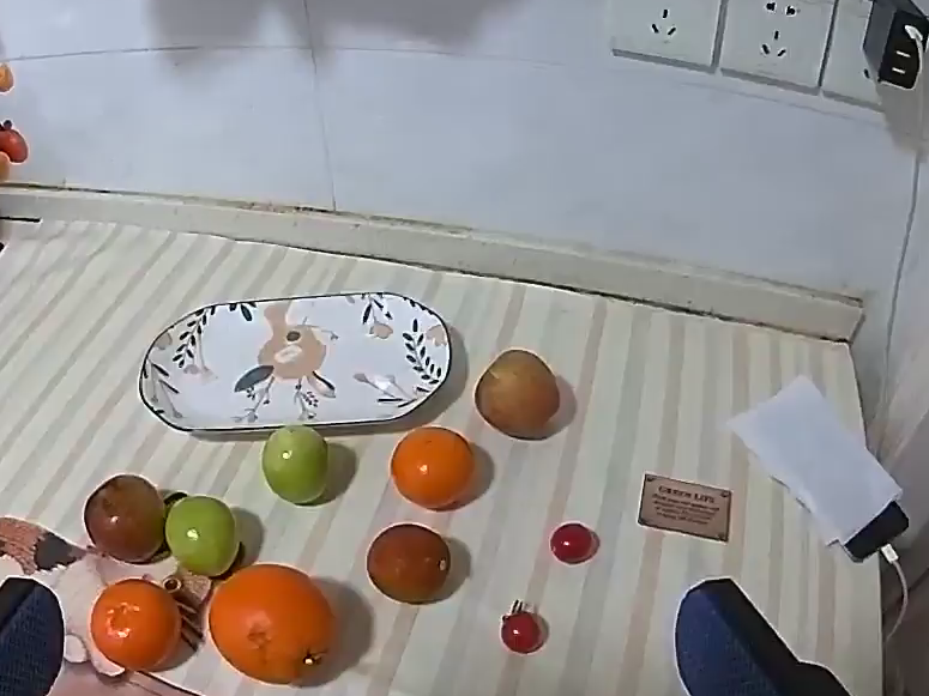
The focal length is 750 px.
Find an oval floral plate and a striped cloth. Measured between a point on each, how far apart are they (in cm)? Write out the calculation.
Oval floral plate: at (311, 356), depth: about 67.3 cm
Striped cloth: at (17, 405), depth: about 67.0 cm
Offset across the image: about 29.5 cm
Depth offset = 67.3 - 67.0 = 0.3 cm
Straight-line distance = sqrt(offset across the image^2 + depth offset^2) = sqrt(29.5^2 + 0.3^2) = 29.5 cm
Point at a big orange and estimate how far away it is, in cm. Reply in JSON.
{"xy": [270, 621], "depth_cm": 43.4}
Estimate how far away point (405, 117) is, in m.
0.655
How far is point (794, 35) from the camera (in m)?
0.463
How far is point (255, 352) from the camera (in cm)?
68.1
